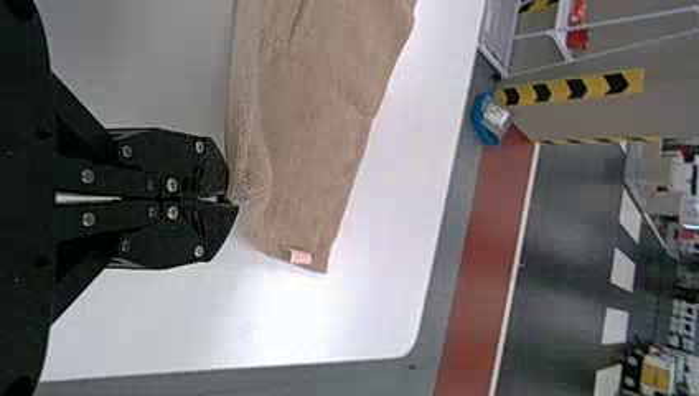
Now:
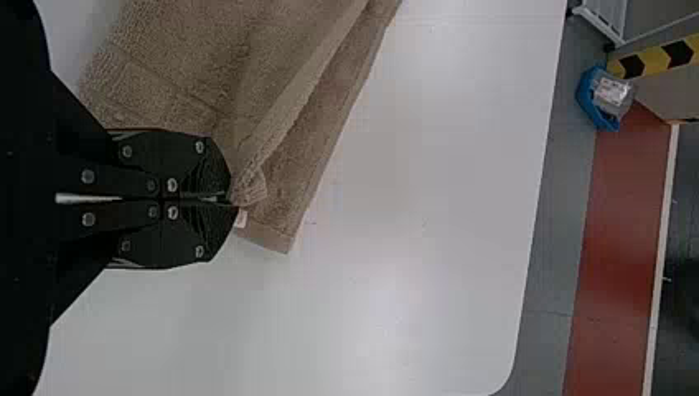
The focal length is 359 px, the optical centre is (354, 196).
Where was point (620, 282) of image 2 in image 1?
[489, 269]
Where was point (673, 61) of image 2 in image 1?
[538, 98]
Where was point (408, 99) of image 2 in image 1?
[368, 166]
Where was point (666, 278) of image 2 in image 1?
[522, 264]
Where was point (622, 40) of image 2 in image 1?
[506, 74]
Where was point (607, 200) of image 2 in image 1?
[486, 203]
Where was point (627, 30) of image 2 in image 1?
[511, 66]
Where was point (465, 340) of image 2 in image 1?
[391, 322]
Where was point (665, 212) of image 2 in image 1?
[525, 213]
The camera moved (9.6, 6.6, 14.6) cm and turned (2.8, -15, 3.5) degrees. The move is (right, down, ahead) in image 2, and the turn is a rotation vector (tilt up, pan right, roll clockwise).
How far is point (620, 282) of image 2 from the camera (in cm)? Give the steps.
Match in image 1: (489, 269)
Lens distortion: small
With the camera's turn undone = (489, 269) rotated by (-2.8, 15, -3.5) degrees = (620, 287)
Shift in y = 287 - 282 = 5 px, too small to triangulate
Depth by eye ≈ 206.6 cm
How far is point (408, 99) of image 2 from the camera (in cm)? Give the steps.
Match in image 1: (368, 166)
Lens distortion: small
With the camera's turn undone = (368, 166) rotated by (-2.8, 15, -3.5) degrees = (464, 179)
Shift in y = 179 - 99 = 80 px
Pixels from centre = 179 - 196 = -17 px
Depth = (focal length · move down - pixels from centre · move ahead) / shift = (359 · 6.6 - (-17) · 14.6) / 80 = (2369.4 - (-248.2)) / 80 = 2617.6 / 80 = 32.7 cm
